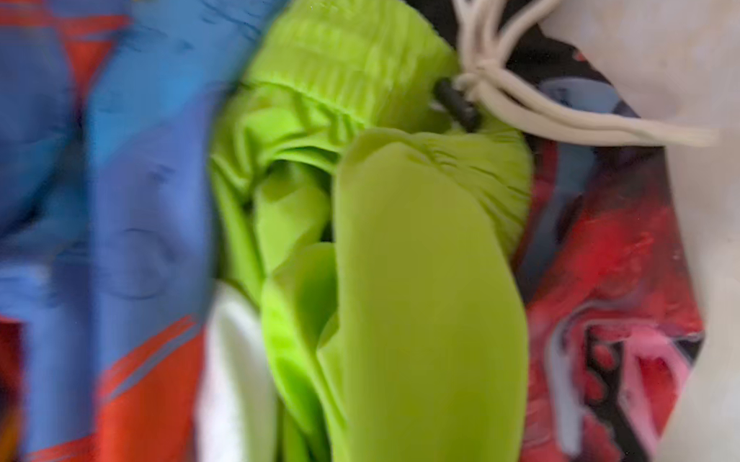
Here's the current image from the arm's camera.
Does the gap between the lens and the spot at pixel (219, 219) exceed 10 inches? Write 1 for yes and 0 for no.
0
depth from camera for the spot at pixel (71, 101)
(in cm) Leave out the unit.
19.2
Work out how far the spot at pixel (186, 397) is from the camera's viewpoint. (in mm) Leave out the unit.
155
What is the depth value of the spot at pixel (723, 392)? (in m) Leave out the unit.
0.150
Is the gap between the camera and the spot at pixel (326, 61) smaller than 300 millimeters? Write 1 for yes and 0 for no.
1
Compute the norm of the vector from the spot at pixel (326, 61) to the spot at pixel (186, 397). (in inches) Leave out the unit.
4.2
